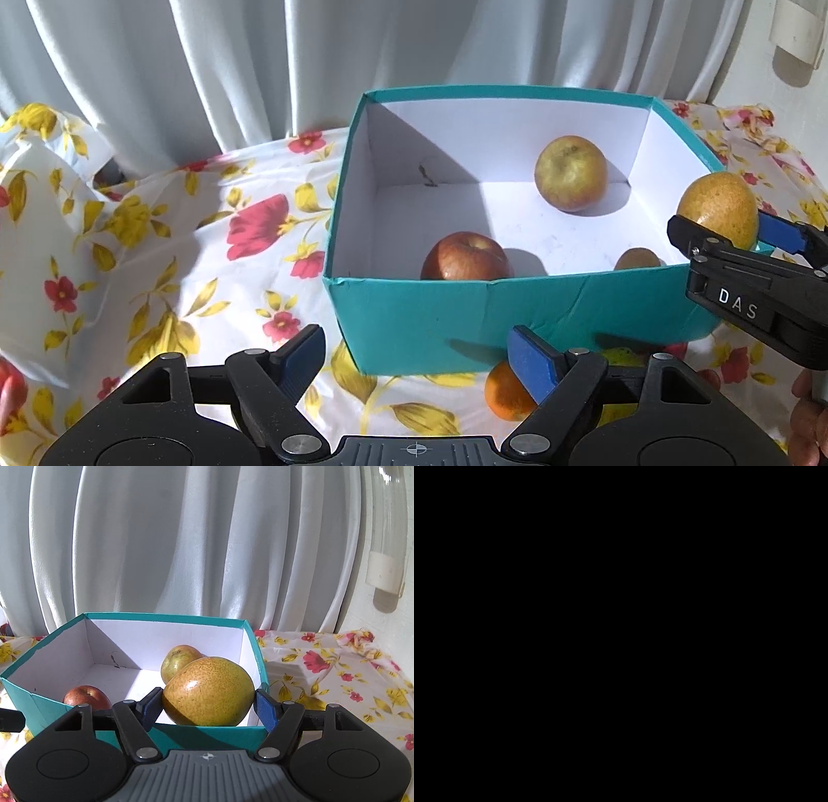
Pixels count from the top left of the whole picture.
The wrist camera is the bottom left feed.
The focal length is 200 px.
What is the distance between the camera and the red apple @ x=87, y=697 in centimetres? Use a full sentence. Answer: Relative to the camera, the red apple @ x=87, y=697 sits at a depth of 21.5 cm.
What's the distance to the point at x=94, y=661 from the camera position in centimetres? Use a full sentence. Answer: The point at x=94, y=661 lies at roughly 36.4 cm from the camera.
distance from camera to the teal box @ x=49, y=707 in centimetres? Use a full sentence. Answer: The distance from the camera to the teal box @ x=49, y=707 is 13.4 cm.
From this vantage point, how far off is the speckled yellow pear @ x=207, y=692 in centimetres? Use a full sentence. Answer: The distance between the lens and the speckled yellow pear @ x=207, y=692 is 11.5 cm.
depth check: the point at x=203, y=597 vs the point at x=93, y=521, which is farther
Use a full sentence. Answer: From the camera's viewpoint, the farther of the point at x=203, y=597 and the point at x=93, y=521 is the point at x=203, y=597.
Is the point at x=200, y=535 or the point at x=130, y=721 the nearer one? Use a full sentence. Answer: Of the point at x=200, y=535 and the point at x=130, y=721, the shallower in depth is the point at x=130, y=721.
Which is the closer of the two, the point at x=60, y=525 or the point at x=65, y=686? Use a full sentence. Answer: Looking at the point at x=60, y=525 and the point at x=65, y=686, what sits nearer the lens is the point at x=65, y=686.
